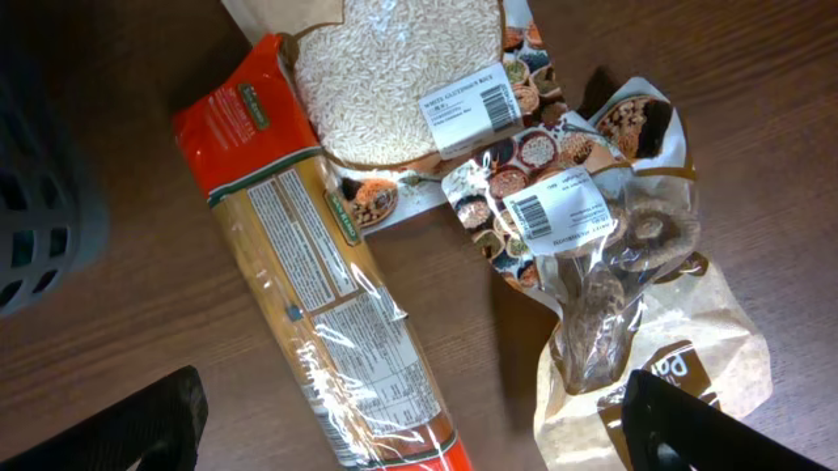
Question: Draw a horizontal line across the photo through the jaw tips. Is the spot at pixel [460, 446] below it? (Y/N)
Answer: Y

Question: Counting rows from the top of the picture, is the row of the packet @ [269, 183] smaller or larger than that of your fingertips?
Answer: smaller

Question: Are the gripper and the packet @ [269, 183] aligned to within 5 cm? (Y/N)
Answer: N

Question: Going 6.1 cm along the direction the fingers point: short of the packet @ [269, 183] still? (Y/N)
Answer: Y

